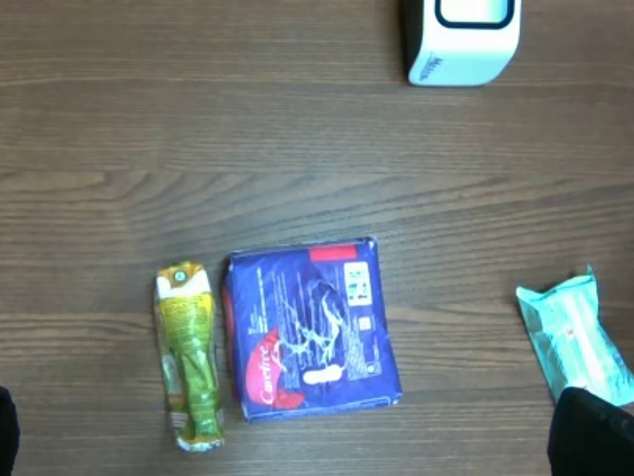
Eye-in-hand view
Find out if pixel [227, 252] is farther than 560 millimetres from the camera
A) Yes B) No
B)
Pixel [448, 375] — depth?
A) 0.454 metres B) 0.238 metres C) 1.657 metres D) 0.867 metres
A)
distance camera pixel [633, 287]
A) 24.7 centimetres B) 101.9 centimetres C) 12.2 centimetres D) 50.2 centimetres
D)
